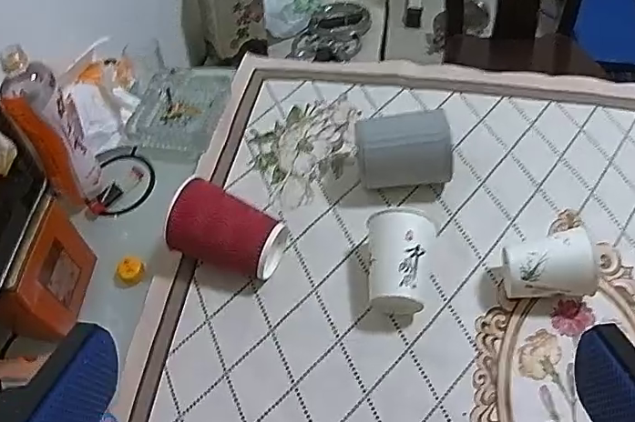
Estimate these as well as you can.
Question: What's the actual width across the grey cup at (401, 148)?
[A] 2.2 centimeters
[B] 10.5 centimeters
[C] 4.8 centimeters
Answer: B

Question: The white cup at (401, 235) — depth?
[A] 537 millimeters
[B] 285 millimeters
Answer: A

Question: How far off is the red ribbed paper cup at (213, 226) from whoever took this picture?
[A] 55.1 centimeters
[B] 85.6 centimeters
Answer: A

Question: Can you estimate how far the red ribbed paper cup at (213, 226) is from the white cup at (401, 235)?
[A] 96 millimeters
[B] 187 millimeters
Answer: B

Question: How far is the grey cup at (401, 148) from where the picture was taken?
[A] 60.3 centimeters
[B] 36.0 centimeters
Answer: A

